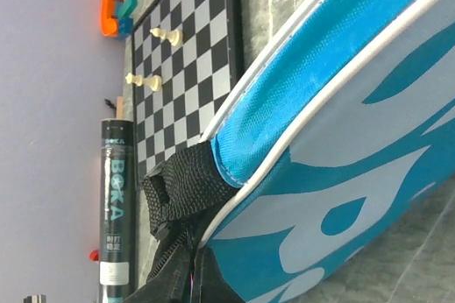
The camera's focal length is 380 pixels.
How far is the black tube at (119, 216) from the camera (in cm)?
72.6
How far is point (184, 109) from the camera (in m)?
0.558
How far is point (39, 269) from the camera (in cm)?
81.8
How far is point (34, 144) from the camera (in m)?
0.785
